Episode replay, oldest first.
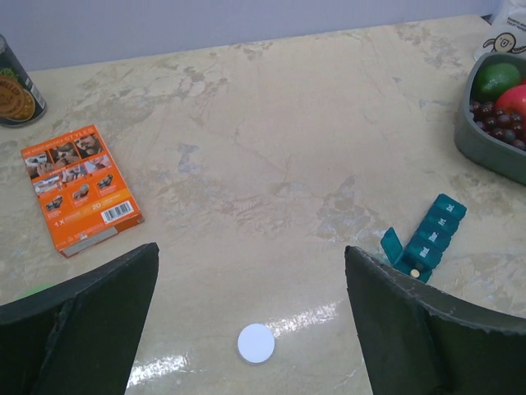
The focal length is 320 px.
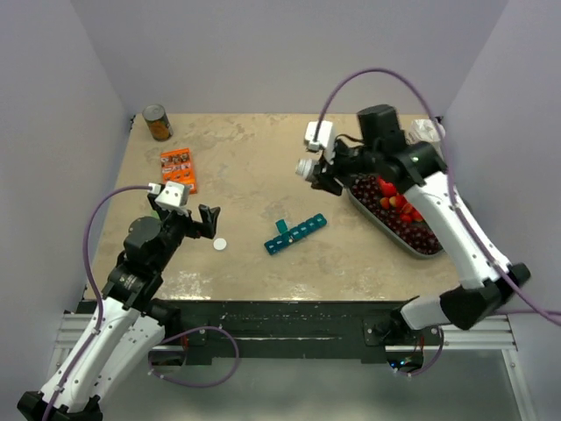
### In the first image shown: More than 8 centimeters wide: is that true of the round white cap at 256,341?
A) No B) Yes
A)

